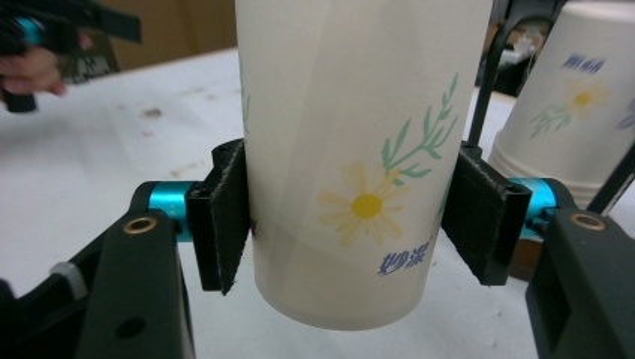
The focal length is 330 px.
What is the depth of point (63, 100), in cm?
43.0
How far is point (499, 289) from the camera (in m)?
0.187
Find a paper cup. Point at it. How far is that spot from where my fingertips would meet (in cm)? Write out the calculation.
Where the fingertips would meet: pixel (342, 198), depth ≈ 11.2 cm
Paper cup: pixel (358, 66), depth ≈ 5.6 cm
Forward = object depth − fingertip depth = 5.6 − 11.2 = -5.6 cm
Right of the fingertips ≈ -0.2 cm
Down from the fingertips ≈ -2.6 cm
Straight-line distance = √(forward² + right² + down²) = √((-5.6)² + (-0.2)² + (-2.6)²) = 6.2 cm
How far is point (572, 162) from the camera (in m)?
0.170
